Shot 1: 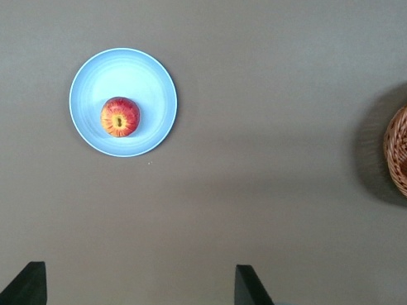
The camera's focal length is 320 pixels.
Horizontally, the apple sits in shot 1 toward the left.
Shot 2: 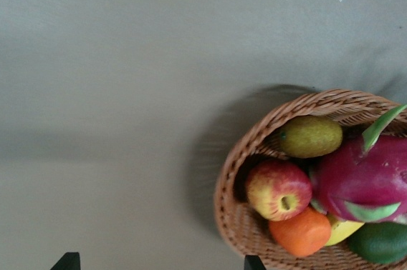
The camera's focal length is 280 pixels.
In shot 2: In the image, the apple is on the right.
